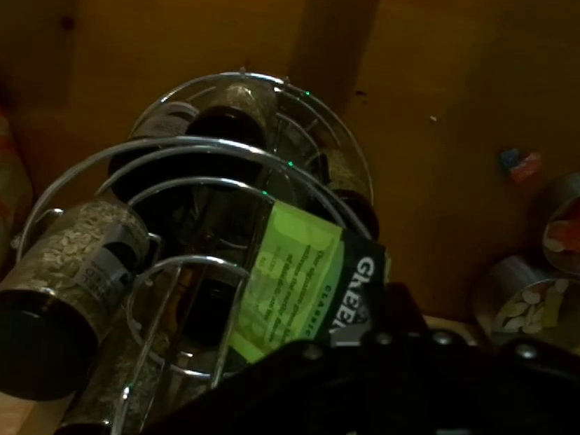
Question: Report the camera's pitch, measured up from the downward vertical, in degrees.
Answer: 29

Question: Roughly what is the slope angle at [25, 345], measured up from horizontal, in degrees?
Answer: 5

